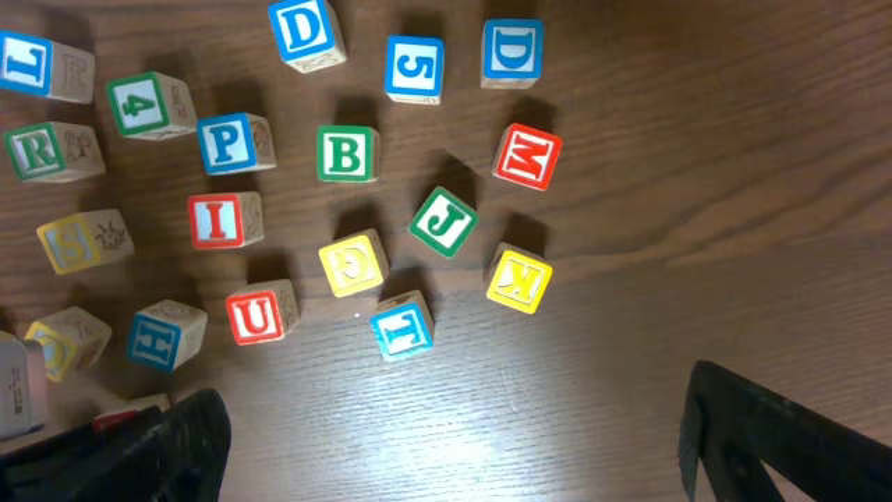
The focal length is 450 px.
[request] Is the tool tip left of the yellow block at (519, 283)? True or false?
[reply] true
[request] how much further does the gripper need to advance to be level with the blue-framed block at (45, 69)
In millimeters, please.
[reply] The blue-framed block at (45, 69): 191mm.
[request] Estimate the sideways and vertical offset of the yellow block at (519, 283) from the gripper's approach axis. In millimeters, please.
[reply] The gripper should go 43mm right and 55mm down.
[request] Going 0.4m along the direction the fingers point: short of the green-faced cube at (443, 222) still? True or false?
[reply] false
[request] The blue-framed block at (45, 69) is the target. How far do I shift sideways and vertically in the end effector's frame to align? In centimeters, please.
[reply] Shift 21.9cm left and 5.9cm up.
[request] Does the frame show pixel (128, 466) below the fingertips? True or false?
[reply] True.
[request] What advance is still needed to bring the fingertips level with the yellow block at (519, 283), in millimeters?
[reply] Approximately 156mm.
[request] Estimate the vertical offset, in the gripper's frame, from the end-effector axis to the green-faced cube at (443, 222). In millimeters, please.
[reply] You'd move 21mm down.
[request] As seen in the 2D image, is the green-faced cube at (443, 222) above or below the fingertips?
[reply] In the 2D image, the green-faced cube at (443, 222) is above the fingertips.
